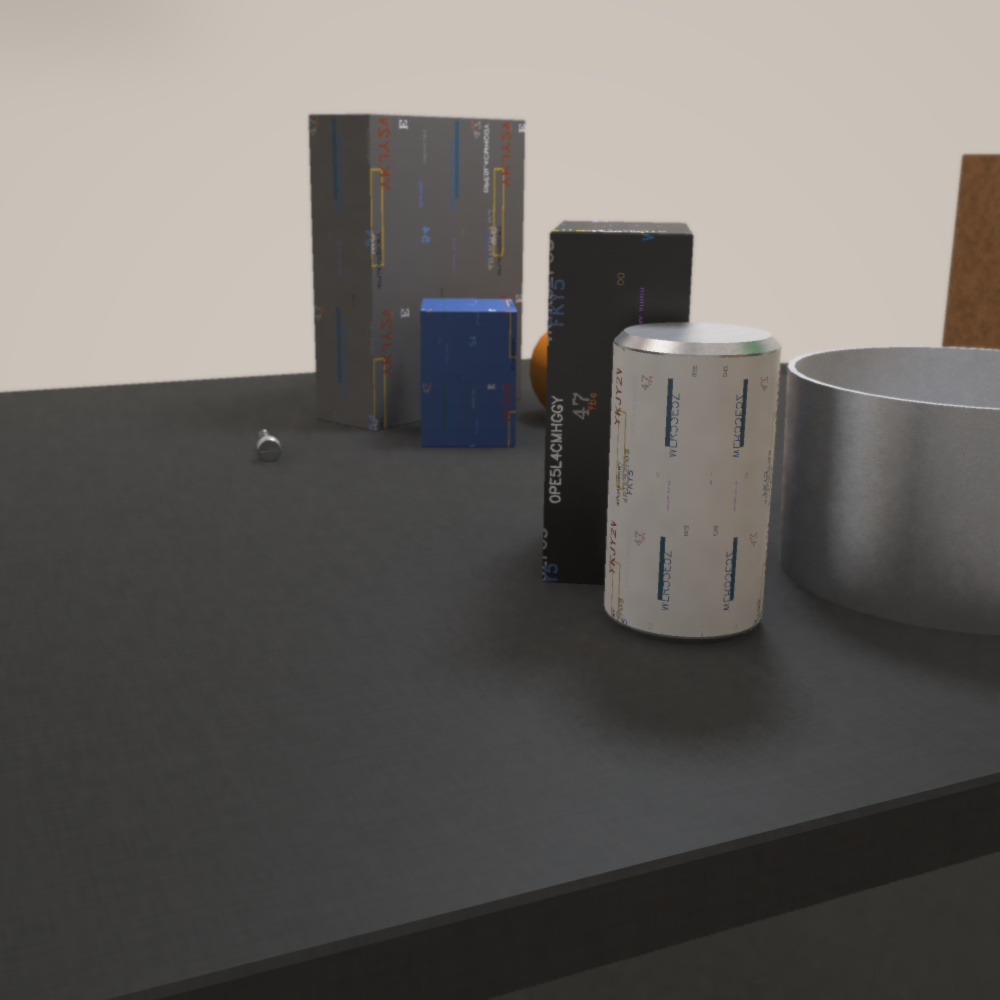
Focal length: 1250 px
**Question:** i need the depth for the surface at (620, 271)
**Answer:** 53.4 cm

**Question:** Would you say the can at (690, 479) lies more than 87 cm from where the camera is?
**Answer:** no

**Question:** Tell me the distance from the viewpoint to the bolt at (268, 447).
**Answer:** 78.6 cm

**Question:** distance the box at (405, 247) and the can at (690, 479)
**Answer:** 44.2 cm

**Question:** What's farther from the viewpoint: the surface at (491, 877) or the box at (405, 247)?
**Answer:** the box at (405, 247)

